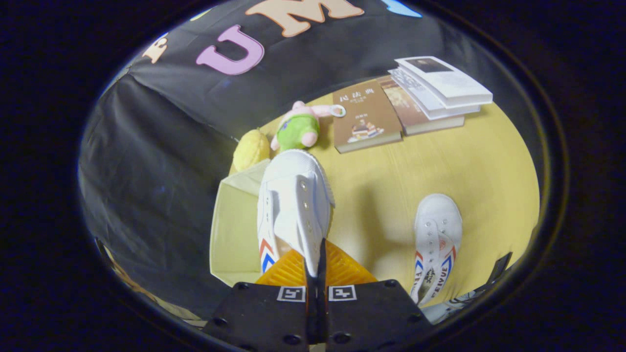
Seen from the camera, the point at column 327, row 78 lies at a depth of 57.3cm.
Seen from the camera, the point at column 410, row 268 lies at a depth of 22.2cm.
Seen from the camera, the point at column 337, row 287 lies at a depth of 6.7cm.
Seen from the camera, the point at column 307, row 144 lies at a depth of 39.6cm.
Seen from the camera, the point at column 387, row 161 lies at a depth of 32.7cm.
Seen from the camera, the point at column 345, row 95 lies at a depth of 44.6cm.
